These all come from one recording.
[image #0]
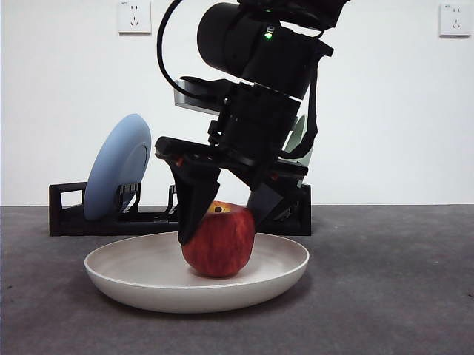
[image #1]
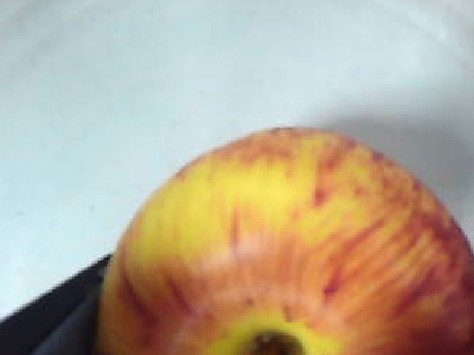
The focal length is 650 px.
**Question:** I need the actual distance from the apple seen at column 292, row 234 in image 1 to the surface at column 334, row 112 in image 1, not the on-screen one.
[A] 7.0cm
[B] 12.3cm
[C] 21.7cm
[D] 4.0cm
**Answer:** A

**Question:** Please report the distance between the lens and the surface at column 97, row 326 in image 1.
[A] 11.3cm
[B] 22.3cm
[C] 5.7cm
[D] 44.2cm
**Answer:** A

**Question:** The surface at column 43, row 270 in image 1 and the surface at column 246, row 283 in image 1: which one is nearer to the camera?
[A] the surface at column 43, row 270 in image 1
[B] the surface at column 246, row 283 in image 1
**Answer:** B

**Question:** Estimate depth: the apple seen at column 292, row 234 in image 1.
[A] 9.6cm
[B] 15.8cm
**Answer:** A

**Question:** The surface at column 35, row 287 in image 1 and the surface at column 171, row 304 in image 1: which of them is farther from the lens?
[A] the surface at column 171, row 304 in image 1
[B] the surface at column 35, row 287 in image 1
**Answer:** B

